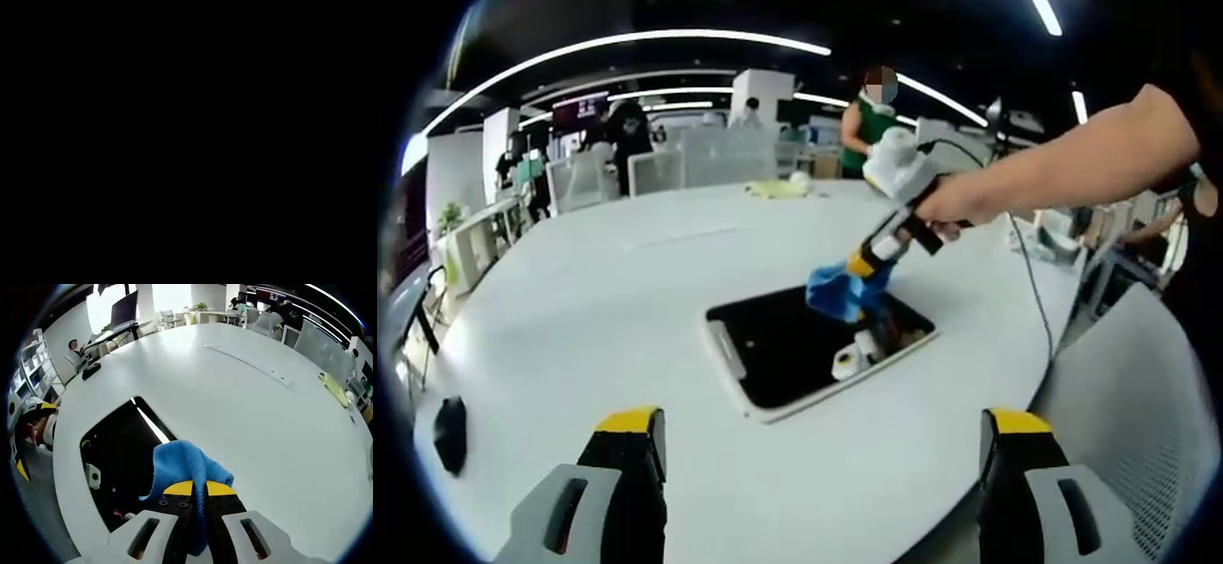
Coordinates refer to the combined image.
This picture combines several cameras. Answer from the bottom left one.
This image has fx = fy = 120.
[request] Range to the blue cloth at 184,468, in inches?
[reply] Approximately 4.8in.
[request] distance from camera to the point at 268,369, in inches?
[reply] About 10.8in from the camera.
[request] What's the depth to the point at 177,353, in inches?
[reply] 12.9in or so.
